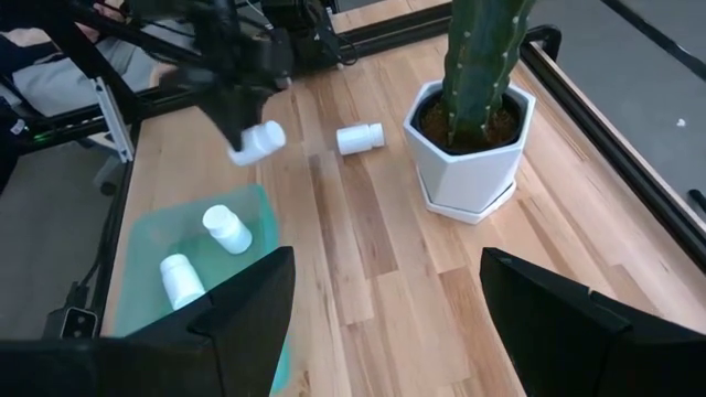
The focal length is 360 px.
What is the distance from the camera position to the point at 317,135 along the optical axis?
0.61 m

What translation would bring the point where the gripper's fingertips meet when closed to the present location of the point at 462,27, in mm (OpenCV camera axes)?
(76, -163, 189)

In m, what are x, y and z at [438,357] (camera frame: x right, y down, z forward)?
(0.087, 0.174, 0.389)

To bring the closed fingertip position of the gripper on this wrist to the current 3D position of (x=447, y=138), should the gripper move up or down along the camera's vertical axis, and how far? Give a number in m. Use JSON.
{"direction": "up", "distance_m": 0.087}

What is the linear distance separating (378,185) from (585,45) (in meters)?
1.91

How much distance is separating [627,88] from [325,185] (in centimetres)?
175.8

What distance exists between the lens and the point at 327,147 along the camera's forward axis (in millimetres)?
591

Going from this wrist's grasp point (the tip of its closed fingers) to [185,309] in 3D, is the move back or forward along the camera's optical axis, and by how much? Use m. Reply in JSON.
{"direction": "back", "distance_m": 0.042}

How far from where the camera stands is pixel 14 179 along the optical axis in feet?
6.71

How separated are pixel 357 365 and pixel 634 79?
6.405 feet

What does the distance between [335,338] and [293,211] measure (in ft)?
0.64

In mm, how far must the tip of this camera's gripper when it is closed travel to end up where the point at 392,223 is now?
385

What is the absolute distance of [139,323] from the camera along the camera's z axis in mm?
461

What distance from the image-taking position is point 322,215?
0.52 metres

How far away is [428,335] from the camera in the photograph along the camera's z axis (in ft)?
1.32

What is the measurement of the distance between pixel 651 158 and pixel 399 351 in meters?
1.56

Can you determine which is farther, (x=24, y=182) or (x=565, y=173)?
(x=24, y=182)

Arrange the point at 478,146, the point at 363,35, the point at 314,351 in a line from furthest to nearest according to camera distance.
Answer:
the point at 363,35 > the point at 314,351 > the point at 478,146

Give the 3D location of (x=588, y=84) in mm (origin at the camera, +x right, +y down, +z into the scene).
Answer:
(1096, -549, 1691)

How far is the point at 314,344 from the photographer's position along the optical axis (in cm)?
41.9

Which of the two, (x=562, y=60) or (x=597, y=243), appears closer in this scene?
(x=597, y=243)

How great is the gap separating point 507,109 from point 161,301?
0.50 metres

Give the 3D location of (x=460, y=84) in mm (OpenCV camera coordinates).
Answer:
(96, -108, 336)

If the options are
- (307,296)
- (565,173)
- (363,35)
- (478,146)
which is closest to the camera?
(478,146)

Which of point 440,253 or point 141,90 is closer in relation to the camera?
point 440,253

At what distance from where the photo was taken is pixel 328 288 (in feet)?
1.49

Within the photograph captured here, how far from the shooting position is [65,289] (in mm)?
1552
